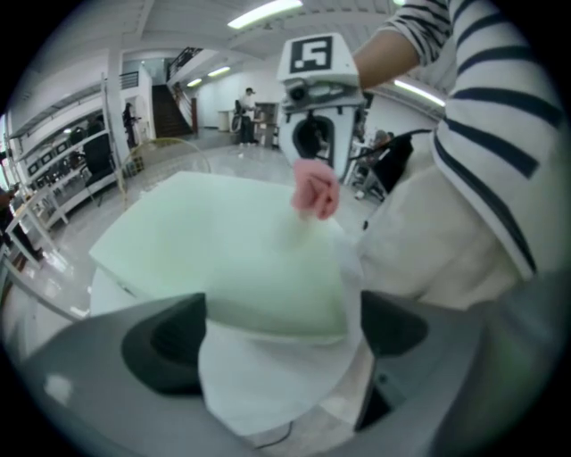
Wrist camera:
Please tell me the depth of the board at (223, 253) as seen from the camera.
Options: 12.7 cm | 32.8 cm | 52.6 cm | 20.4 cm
12.7 cm
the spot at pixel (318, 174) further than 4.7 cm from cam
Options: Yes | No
Yes
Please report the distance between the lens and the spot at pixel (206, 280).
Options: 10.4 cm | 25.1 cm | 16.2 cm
10.4 cm
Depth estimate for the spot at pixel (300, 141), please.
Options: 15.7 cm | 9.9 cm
15.7 cm
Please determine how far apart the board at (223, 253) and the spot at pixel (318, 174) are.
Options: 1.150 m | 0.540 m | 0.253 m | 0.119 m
0.119 m
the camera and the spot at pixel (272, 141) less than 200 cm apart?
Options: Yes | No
No
